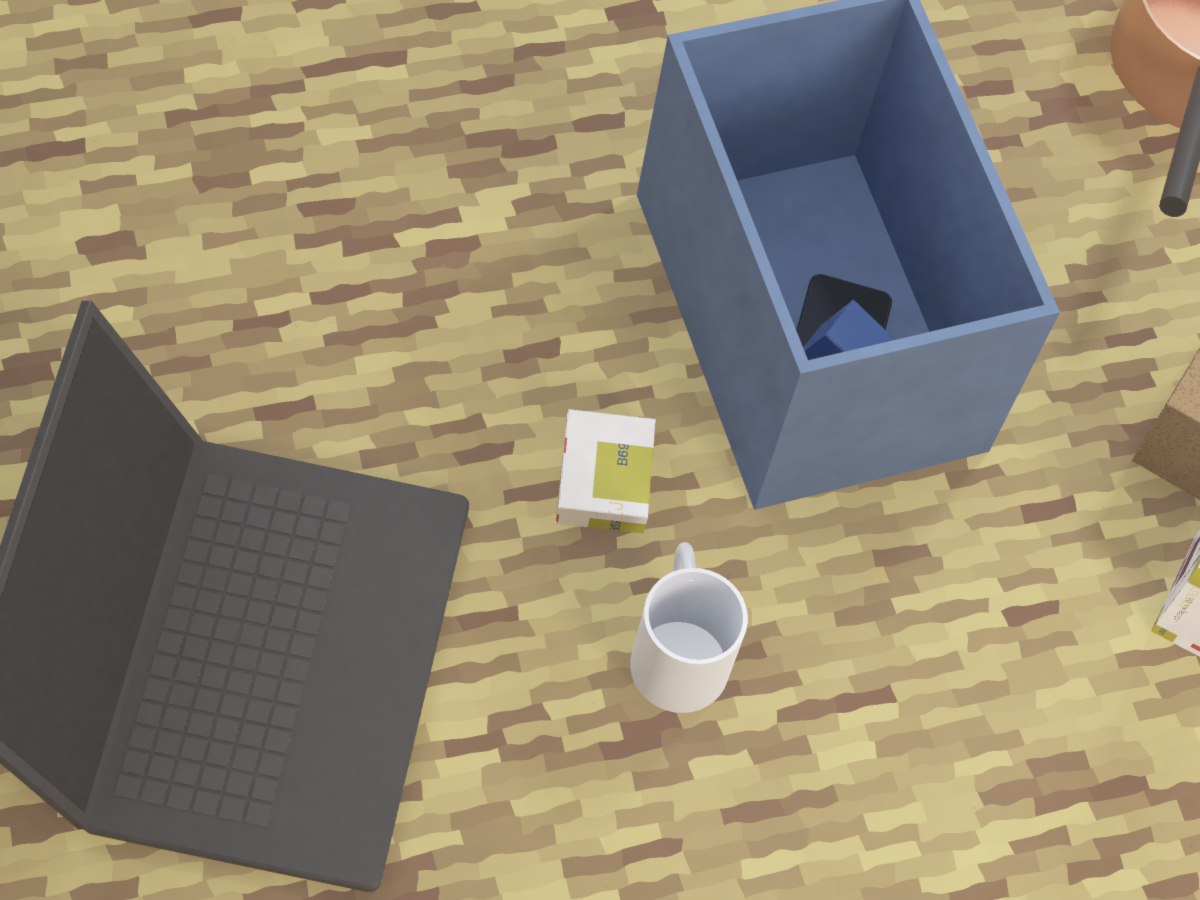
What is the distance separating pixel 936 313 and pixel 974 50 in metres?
0.29

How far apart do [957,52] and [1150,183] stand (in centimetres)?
20.2

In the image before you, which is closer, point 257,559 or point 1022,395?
point 257,559

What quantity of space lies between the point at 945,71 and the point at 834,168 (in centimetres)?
22.8

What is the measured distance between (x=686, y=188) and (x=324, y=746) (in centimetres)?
50.6

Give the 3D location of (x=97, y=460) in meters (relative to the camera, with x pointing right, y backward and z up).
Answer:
(-0.356, -1.767, -0.007)

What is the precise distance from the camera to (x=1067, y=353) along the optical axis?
2037mm

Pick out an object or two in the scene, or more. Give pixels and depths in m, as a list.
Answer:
- mug (688, 630): 1.889 m
- box (606, 471): 1.915 m

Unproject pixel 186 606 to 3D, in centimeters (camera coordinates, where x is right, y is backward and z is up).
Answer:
(-30.6, -185.0, -11.6)

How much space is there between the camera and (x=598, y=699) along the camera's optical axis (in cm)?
186.0

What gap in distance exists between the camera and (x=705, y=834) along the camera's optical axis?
1820mm

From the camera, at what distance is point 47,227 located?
78.81 inches

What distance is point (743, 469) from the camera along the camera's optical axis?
6.390 feet

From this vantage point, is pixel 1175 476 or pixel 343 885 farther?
pixel 1175 476

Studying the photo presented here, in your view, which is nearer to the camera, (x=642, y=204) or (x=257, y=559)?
(x=257, y=559)

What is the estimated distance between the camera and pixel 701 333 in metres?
1.97

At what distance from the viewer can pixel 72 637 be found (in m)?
1.74

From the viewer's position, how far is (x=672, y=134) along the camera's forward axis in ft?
6.31
